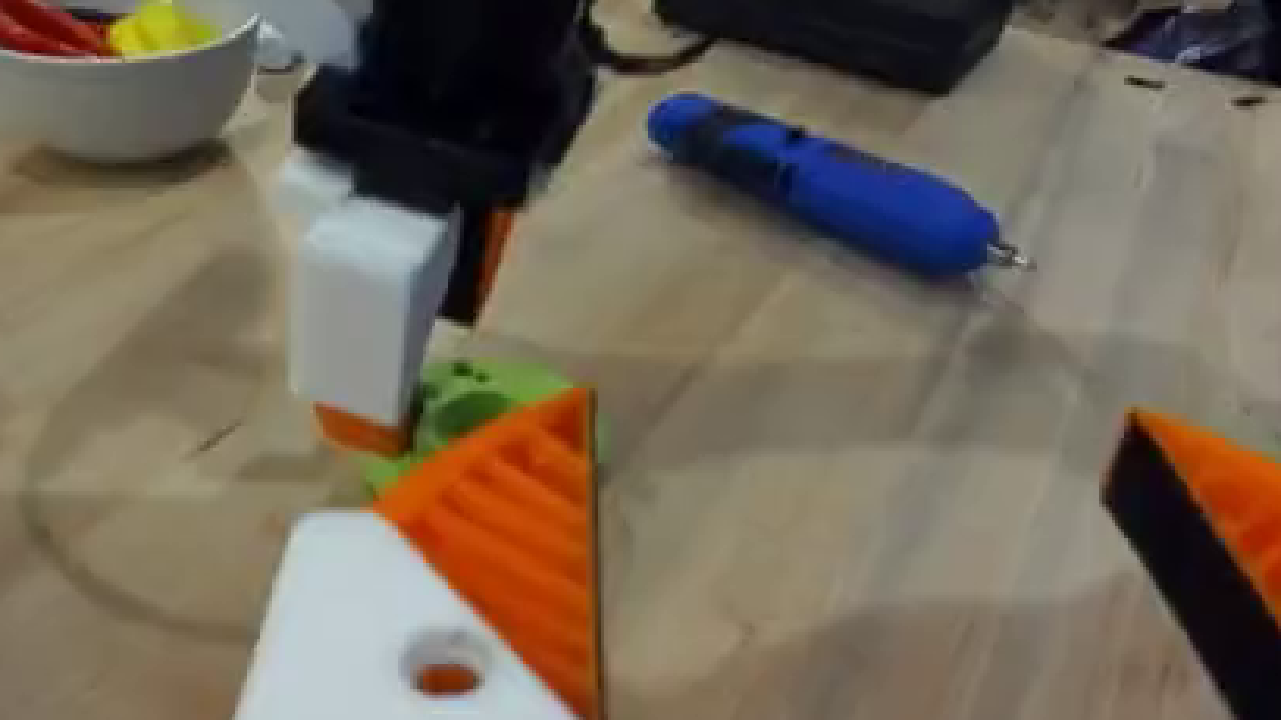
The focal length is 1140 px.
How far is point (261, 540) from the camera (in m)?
0.39
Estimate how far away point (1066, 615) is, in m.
0.40
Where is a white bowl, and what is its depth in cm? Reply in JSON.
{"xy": [114, 111], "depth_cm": 55.7}
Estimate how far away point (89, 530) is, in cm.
39.2
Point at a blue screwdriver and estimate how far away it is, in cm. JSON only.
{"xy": [872, 201], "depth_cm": 56.7}
